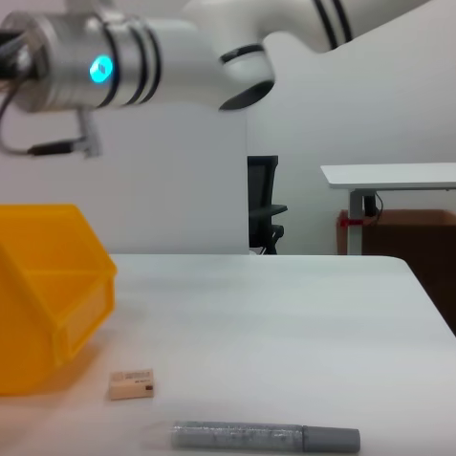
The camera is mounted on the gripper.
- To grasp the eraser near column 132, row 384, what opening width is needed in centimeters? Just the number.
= 2.0
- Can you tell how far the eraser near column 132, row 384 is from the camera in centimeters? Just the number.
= 41.3
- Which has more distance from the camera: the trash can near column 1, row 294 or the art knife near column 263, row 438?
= trash can
